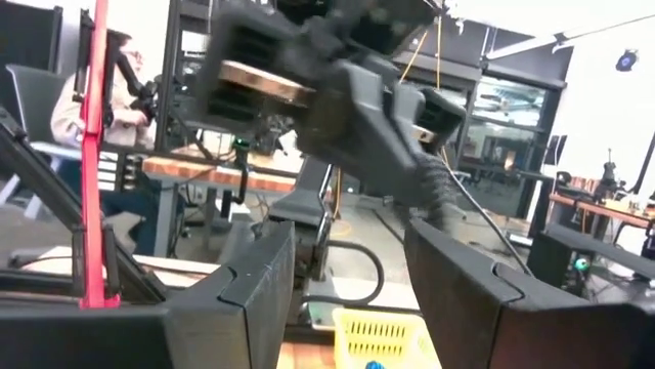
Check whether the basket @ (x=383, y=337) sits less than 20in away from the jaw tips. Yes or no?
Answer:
Yes
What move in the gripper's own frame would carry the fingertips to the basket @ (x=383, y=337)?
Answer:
Right 2.2in; down 10.0in; forward 8.1in
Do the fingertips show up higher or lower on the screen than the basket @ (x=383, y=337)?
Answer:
Higher
